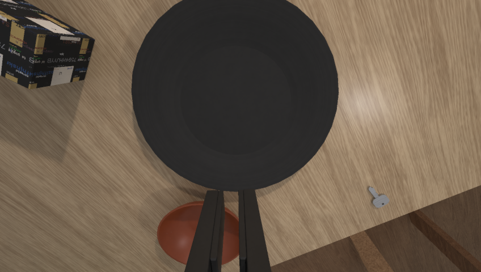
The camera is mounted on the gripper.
### Fingertip proximity: the key or the plate at 235,91?
Options: the plate | the key
the plate

### In order to align with the bowl at 184,230, should the arm translate left or right?
Options: left | right
left

### What's the sideways correction so the jaws line up with the box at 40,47?
Options: 7 inches to the left | 7 inches to the right
7 inches to the left

### lateral delta fingertips to the spot at 68,12
Options: 8 inches to the left | 8 inches to the right
8 inches to the left

### The spot at 301,66 — how much sideways and how much up or down to line up?
Options: 3 inches to the right and 2 inches up | 3 inches to the left and 2 inches up | 3 inches to the left and 2 inches down | 3 inches to the right and 2 inches down
3 inches to the right and 2 inches up

### Is the spot at 52,143 inside 20 inches of the manipulator's finger tips?
Options: Yes | No
Yes

### How much farther forward along the approach axis is the box than the fingertips?
Options: 33 inches | 17 inches | 9 inches | 5 inches
5 inches

